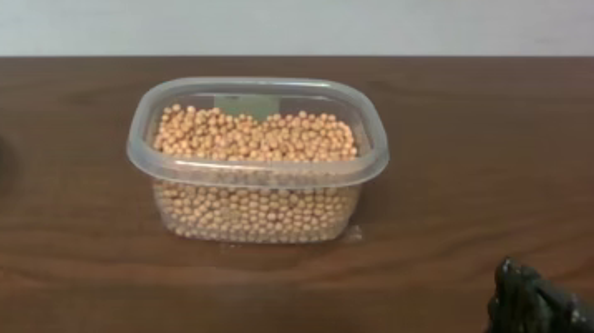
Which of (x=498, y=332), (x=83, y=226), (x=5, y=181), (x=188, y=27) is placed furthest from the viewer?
(x=188, y=27)

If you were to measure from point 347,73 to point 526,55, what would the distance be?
0.23 m

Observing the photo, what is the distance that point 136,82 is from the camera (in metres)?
0.54

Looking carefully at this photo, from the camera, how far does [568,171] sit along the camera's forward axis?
46.5 centimetres

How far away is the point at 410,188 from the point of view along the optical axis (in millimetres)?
426

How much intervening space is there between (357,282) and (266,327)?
66 millimetres

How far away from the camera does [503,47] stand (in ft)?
2.16

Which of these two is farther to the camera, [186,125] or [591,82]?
[591,82]

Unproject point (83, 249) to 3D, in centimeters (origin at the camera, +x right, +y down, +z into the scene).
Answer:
(-13.9, 5.4, 33.6)

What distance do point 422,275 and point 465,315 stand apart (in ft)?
0.11

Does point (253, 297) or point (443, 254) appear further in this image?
point (443, 254)

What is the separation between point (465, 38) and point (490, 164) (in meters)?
0.24

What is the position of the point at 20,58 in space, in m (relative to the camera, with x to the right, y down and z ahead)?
(-0.317, -0.123, 0.572)

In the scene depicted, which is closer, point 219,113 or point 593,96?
point 219,113

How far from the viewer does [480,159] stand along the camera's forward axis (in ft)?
1.54

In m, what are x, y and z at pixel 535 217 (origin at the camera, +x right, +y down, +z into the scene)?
(0.163, 0.035, 0.408)

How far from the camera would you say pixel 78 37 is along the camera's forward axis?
57.0cm

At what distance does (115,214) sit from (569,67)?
1.747 ft

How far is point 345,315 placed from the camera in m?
0.32

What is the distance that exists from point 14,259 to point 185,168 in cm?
13.3

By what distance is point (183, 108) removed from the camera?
0.38 meters

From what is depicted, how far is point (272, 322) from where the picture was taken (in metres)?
0.31

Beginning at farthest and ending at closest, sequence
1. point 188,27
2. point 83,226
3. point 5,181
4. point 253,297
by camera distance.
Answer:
point 188,27, point 5,181, point 83,226, point 253,297
